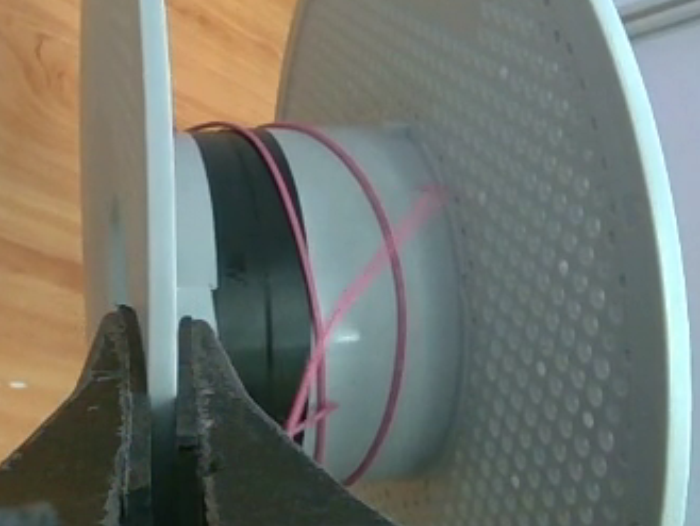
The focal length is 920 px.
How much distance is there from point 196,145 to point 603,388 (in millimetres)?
88

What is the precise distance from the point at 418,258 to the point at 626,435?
0.176ft

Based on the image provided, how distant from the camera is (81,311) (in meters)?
0.41

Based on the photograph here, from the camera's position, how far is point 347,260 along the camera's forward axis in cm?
18.0

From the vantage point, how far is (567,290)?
15.5 centimetres

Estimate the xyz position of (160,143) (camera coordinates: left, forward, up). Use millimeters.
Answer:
(23, 110, 14)

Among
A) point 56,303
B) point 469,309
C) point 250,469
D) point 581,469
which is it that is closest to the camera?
point 250,469

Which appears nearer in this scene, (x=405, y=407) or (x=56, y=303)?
(x=405, y=407)

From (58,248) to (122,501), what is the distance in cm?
34.1

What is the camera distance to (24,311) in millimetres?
378

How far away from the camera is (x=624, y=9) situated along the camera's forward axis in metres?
0.99

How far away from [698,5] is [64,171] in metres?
0.75

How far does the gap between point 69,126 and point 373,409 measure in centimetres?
28.7

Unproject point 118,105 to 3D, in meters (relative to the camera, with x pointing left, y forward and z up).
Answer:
(0.033, 0.129, 0.023)

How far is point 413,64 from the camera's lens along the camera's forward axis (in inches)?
7.71

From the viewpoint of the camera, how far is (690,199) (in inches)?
36.86

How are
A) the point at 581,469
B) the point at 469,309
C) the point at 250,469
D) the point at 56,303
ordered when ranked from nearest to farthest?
the point at 250,469 < the point at 581,469 < the point at 469,309 < the point at 56,303

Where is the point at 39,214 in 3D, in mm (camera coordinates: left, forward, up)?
(138, 393, 22)

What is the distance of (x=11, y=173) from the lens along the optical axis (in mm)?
384

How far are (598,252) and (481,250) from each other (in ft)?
0.10

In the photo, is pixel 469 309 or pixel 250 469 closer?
pixel 250 469

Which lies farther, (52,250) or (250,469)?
(52,250)

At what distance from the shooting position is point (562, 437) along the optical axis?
0.514 ft
